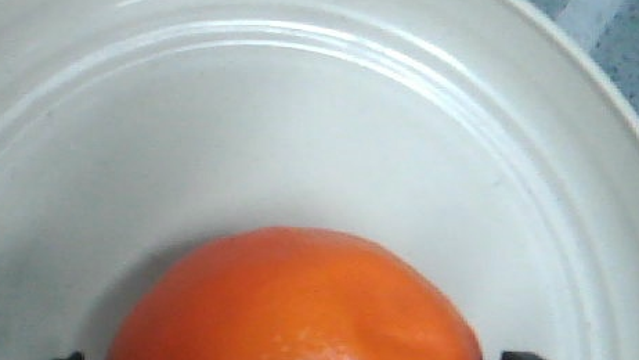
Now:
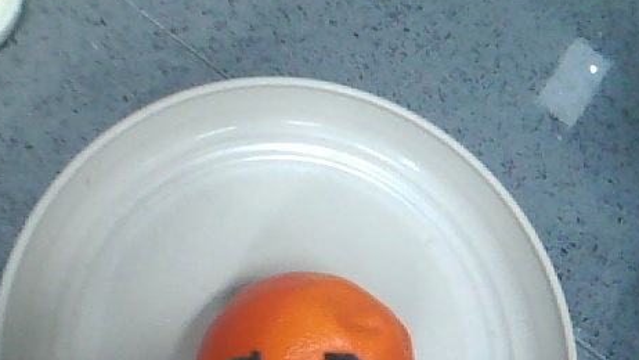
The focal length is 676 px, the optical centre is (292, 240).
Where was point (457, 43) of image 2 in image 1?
out of view
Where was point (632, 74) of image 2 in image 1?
out of view
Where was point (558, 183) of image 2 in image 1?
out of view
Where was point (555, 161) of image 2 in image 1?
out of view
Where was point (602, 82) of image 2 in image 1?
out of view
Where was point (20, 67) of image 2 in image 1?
out of view
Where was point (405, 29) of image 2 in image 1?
out of view
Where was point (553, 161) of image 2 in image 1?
out of view
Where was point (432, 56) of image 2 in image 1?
out of view
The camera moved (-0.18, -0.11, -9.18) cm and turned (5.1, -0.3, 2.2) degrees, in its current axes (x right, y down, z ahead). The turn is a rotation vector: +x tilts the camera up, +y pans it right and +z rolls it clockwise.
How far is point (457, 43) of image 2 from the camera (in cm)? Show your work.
In image 1: out of view, so can't triangulate
Depth by eye ≈ 30.6 cm
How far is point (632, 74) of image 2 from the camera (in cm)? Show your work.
In image 1: out of view, so can't triangulate
Depth by eye ≈ 32.1 cm
